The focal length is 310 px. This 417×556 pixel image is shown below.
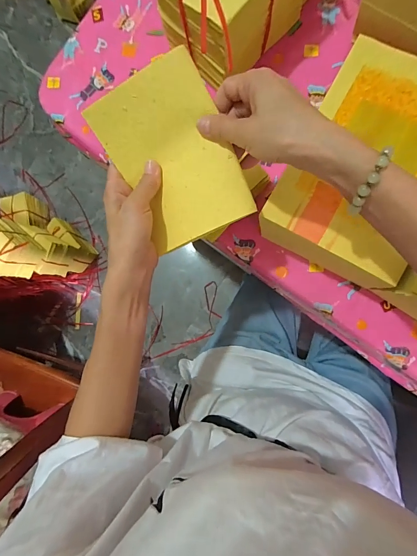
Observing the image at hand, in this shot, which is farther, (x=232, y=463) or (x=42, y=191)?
(x=42, y=191)

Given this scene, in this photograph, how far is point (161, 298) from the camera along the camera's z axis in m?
1.211

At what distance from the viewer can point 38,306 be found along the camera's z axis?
1.234 metres

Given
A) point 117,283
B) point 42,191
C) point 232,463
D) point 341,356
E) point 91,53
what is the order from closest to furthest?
point 232,463 → point 117,283 → point 91,53 → point 341,356 → point 42,191

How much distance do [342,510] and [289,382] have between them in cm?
34.2

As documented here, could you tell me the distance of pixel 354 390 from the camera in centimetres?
57.9

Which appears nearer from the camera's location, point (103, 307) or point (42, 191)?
point (103, 307)

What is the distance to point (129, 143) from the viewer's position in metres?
0.312

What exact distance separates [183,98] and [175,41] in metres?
0.234

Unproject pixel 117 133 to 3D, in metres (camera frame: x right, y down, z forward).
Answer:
(-0.090, -0.144, 0.309)

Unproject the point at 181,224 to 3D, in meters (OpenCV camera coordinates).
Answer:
(-0.028, -0.056, 0.322)

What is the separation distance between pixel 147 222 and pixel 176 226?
0.034 meters

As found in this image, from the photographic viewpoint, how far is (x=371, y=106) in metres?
0.341

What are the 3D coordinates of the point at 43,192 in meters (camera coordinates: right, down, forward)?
(-0.680, -0.354, 1.273)

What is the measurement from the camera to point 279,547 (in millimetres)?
192

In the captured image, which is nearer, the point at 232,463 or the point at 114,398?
the point at 232,463

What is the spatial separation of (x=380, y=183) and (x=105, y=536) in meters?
0.330

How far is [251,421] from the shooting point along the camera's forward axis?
1.468 feet

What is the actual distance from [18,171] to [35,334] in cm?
68.0

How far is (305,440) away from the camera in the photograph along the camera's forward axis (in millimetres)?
428

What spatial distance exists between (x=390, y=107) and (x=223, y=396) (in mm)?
458

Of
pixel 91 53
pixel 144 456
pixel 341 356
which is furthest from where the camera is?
pixel 341 356

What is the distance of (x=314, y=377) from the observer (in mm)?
570
